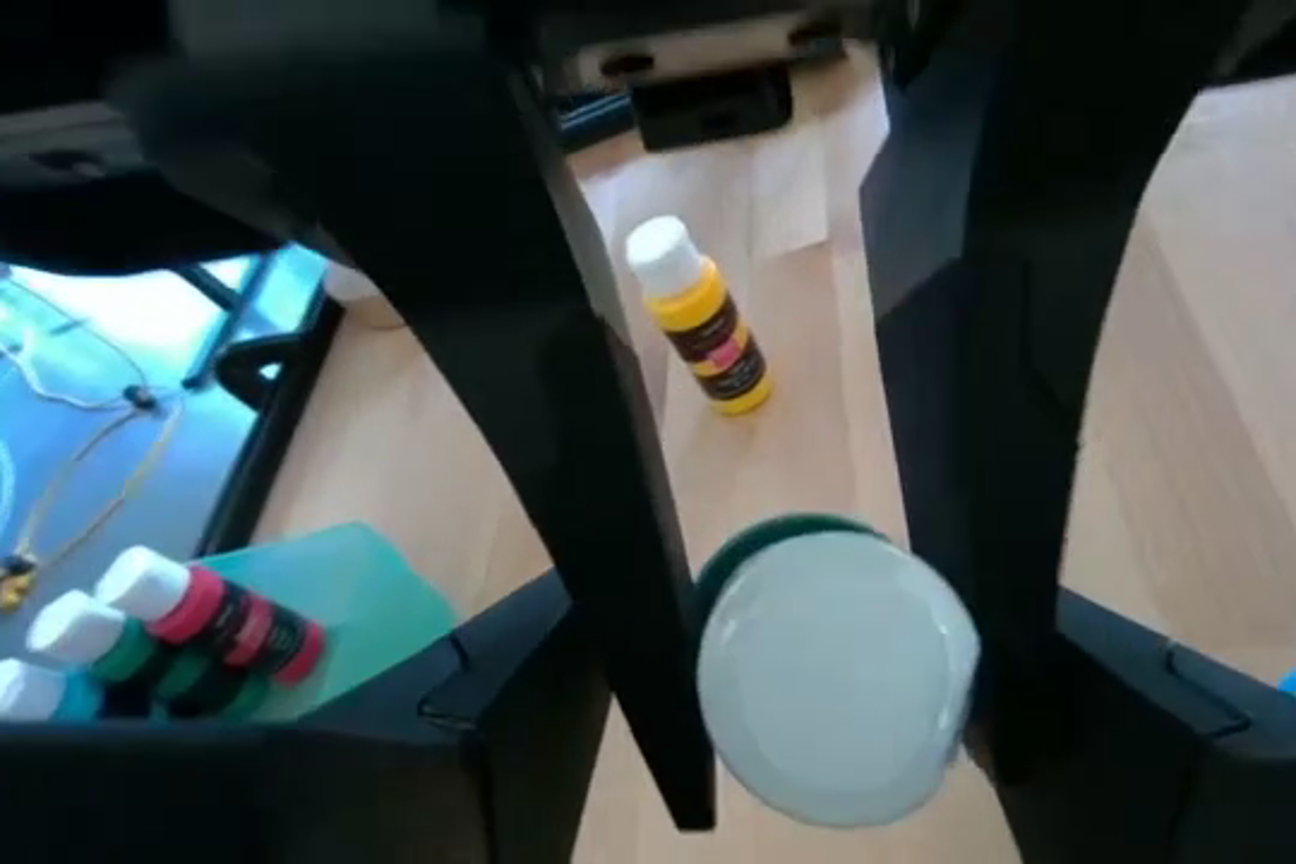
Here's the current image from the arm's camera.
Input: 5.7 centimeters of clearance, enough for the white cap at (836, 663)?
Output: Yes.
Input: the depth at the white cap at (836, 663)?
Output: 7.5 centimeters.
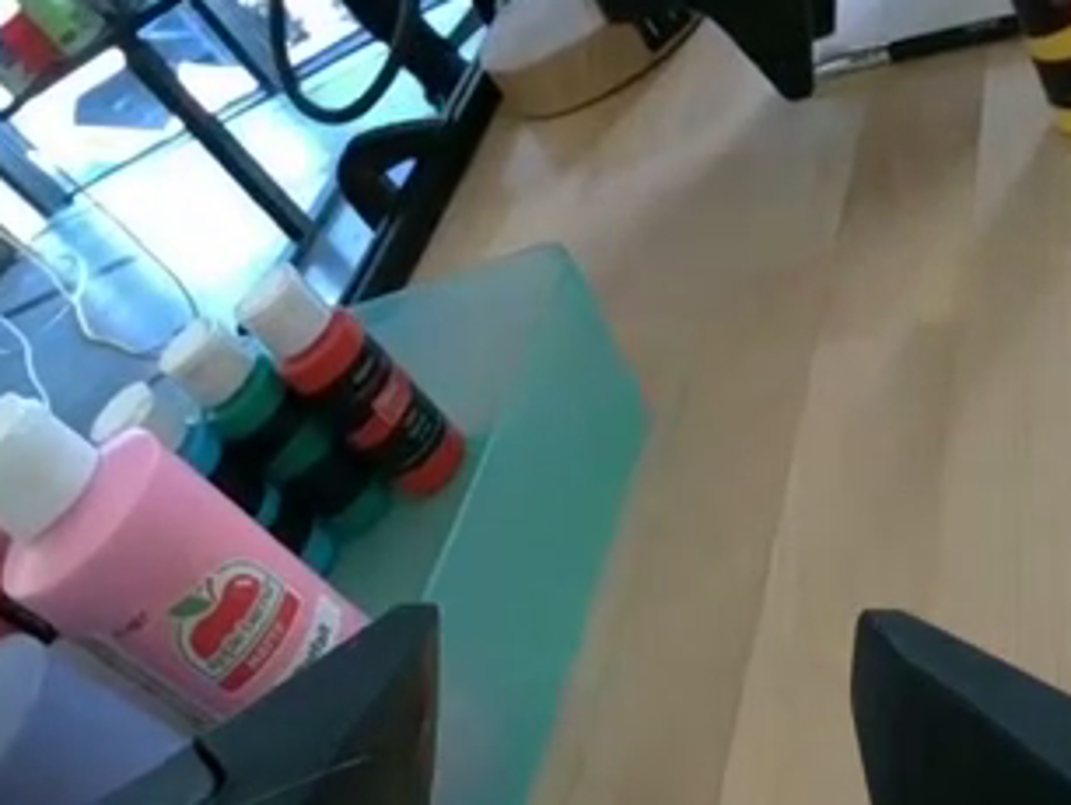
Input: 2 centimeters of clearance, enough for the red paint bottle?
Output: No.
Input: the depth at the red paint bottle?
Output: 40.7 centimeters.
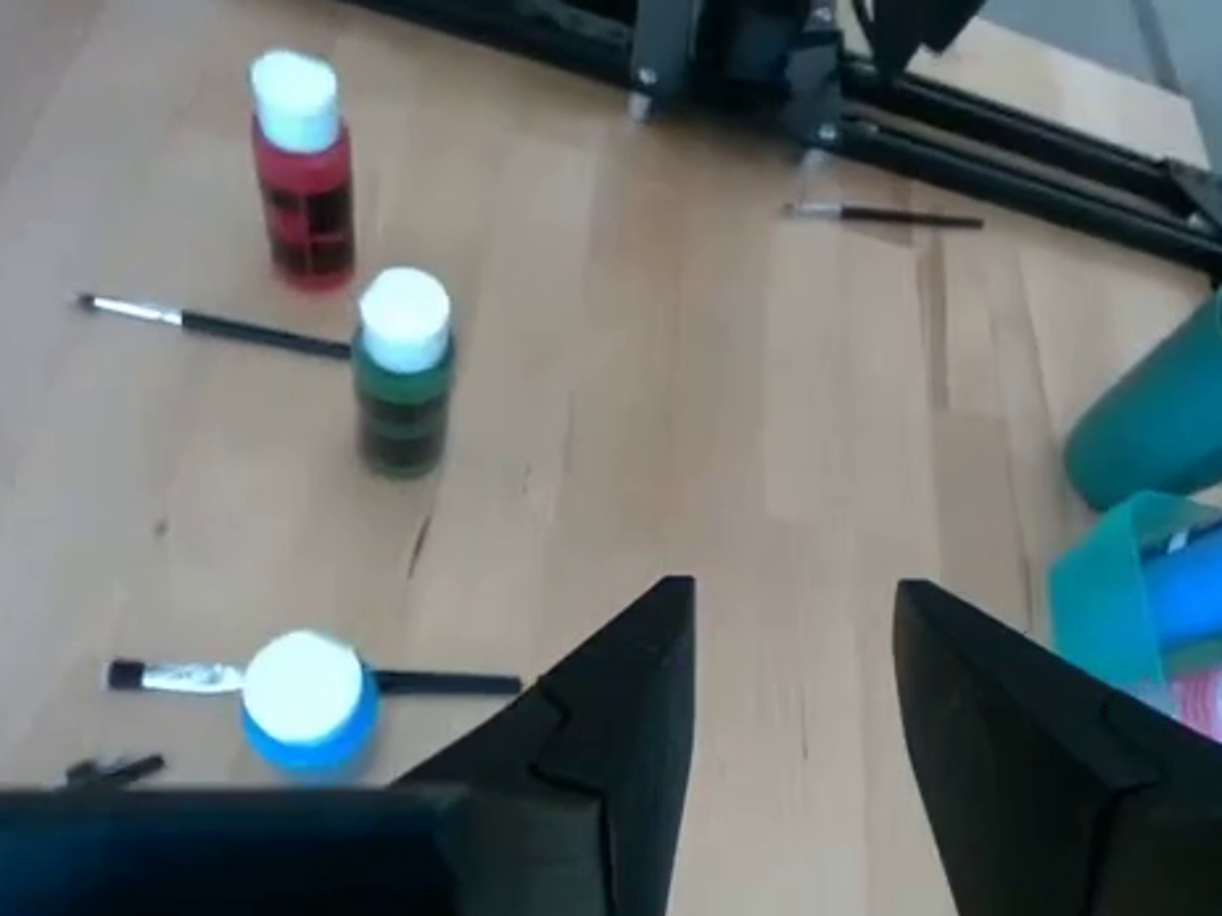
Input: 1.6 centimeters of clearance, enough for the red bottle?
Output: No.
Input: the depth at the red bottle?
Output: 30.0 centimeters.
